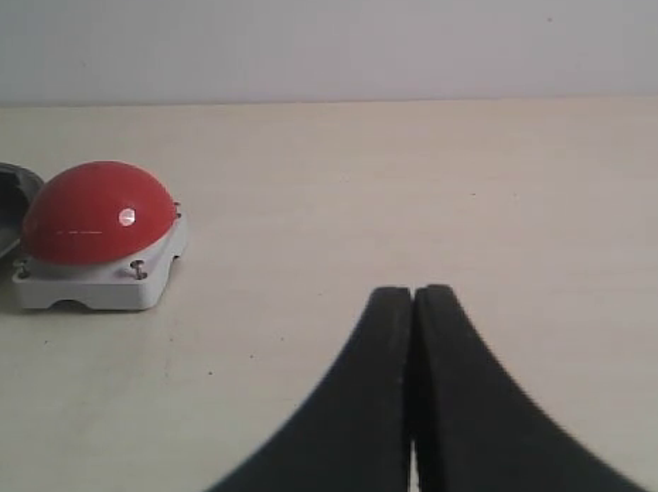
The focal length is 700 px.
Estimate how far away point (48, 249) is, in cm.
41.4
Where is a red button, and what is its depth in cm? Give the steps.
Position in the image: (96, 214)
Edges: (98, 310), (101, 161)
Apparent span = sqrt((101 - 98)^2 + (310 - 161)^2) = 149 px
Physical span ≈ 9.1 cm
Distance from the camera = focal length * physical span / apparent span = 700 * 9.1 / 149 = 42.8 cm
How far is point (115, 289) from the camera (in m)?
0.421
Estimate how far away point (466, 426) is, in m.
0.075
